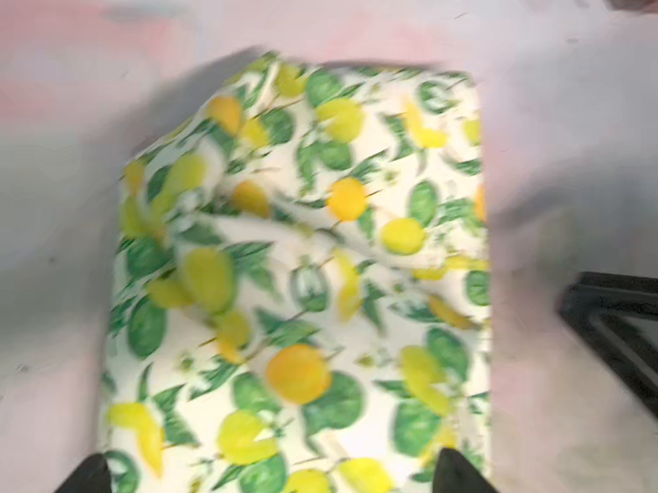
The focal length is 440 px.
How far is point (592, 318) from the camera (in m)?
0.213
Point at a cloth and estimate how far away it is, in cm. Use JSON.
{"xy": [296, 377], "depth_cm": 17.8}
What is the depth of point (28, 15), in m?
0.245
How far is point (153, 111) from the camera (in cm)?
24.4
